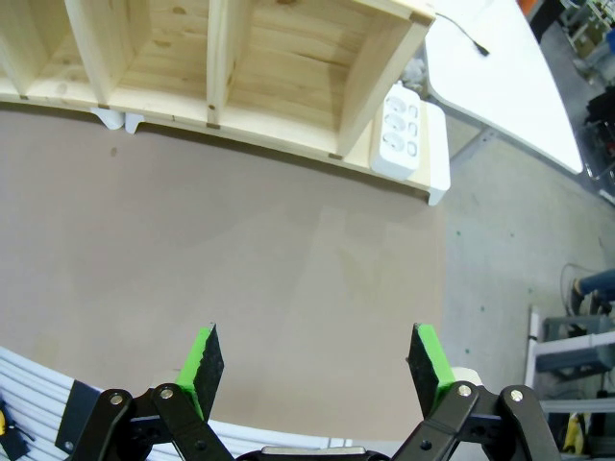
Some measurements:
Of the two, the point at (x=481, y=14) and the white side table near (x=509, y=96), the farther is the point at (x=481, y=14).
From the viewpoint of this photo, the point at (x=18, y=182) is 438 millimeters away.
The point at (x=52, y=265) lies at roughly 420 millimeters from the camera.
